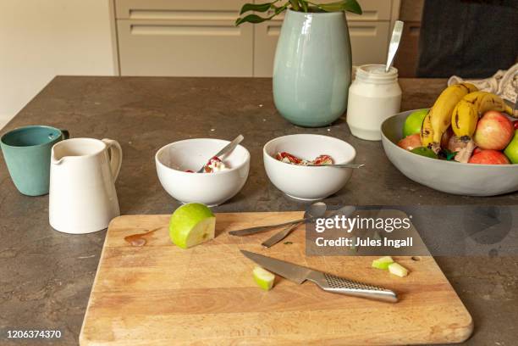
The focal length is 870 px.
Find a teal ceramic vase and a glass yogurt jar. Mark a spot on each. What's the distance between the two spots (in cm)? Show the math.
Teal ceramic vase: at (312, 68), depth ≈ 160.4 cm
Glass yogurt jar: at (372, 100), depth ≈ 158.3 cm
Gap across the image ≈ 12.3 cm
Depth gap = 160.4 - 158.3 = 2.1 cm
Distance = √(gap across the image² + depth gap²) = √(12.3² + 2.1²) = 12.5 cm
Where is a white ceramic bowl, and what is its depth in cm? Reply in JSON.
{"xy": [201, 181], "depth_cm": 129.1}
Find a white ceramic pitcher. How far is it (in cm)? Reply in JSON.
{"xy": [84, 185], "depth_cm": 122.9}
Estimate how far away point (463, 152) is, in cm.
138.4
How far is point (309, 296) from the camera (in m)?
1.111
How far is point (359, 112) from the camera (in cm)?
160.1
